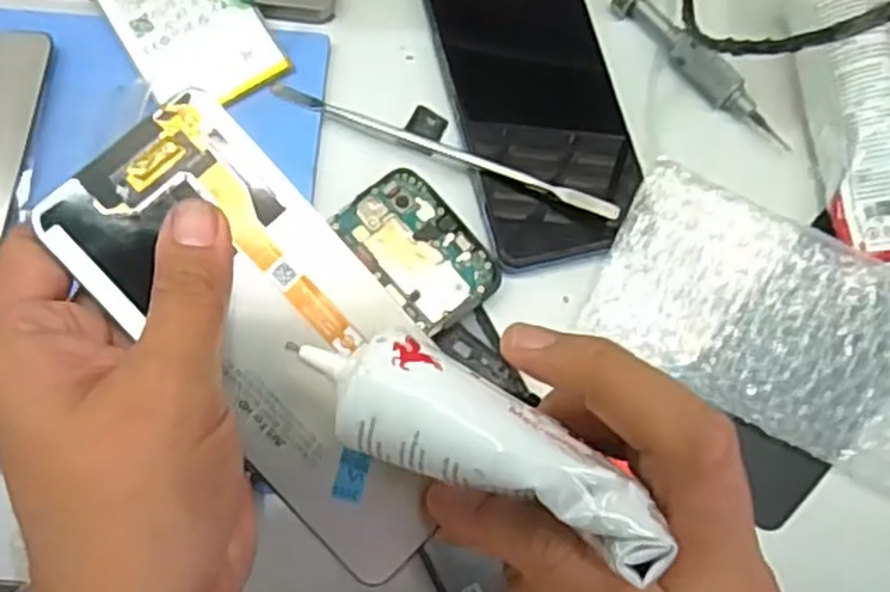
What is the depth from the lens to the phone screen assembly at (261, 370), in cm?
25.8
